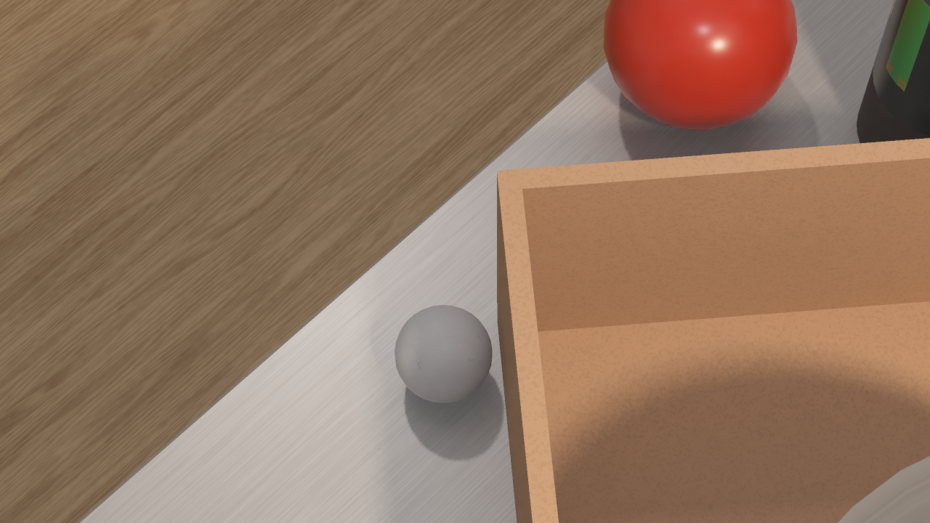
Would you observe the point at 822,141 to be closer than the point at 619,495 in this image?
No

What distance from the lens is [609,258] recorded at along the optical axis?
0.69 metres

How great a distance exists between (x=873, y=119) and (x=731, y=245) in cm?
11.8

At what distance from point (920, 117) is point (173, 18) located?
1333 millimetres

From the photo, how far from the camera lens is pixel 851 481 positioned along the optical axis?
28.00 inches

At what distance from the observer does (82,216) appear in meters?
1.83

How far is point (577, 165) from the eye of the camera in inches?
25.48

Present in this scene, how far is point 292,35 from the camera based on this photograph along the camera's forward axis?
1.94 m

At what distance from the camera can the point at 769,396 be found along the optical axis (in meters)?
0.73

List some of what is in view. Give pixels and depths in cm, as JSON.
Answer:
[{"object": "ball", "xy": [443, 354], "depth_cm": 70.3}]

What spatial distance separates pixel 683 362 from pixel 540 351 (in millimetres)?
59

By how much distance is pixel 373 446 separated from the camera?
2.379 feet

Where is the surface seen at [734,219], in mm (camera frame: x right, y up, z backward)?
(102, 16, -675)

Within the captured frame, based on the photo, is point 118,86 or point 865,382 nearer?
point 865,382

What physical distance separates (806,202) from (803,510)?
127 millimetres

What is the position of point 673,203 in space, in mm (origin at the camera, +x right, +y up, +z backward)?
(77, 22, -660)

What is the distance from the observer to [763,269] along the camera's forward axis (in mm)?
713
